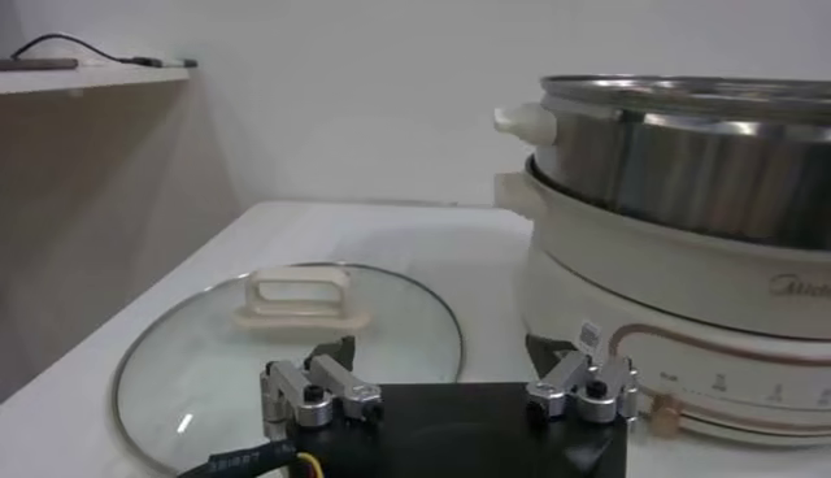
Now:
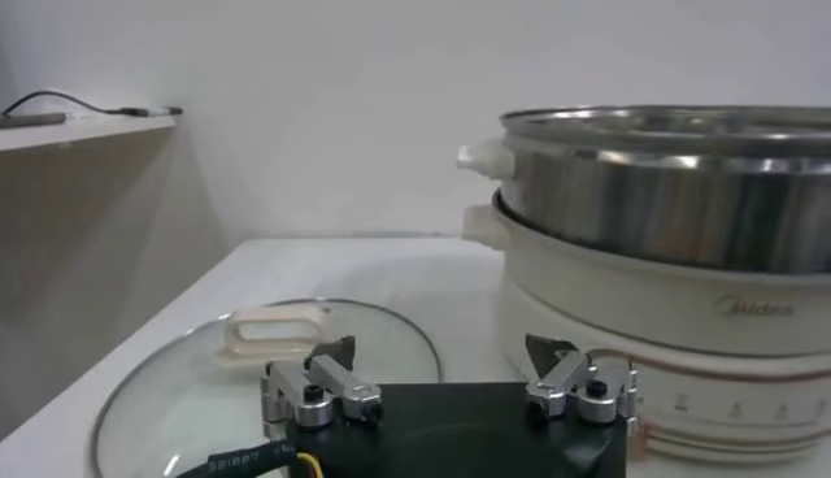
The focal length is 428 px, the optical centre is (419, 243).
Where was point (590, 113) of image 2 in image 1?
[632, 83]
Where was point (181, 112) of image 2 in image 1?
[196, 65]
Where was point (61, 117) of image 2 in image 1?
[72, 63]
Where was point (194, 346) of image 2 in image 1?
[210, 304]
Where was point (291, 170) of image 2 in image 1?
[307, 131]
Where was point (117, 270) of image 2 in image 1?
[128, 227]
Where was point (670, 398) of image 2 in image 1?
[708, 377]
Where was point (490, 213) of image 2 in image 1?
[523, 181]
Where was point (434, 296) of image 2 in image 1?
[452, 266]
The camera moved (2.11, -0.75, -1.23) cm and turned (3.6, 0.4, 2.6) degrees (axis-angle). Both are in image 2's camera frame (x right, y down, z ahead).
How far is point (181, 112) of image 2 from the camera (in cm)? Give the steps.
Match in image 1: (196, 65)
Lens distortion: small
Without the rotation = (196, 65) rotated by (-3.6, -0.4, -2.6) degrees = (190, 105)
Disparity in x = 190 - 181 = 9 px, too small to triangulate
Depth by eye ≈ 67.6 cm
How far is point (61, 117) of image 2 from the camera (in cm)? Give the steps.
Match in image 1: (72, 63)
Lens distortion: small
Without the rotation = (72, 63) rotated by (-3.6, -0.4, -2.6) degrees = (68, 108)
Disparity in y = 108 - 117 = -9 px, too small to triangulate
Depth by eye ≈ 52.1 cm
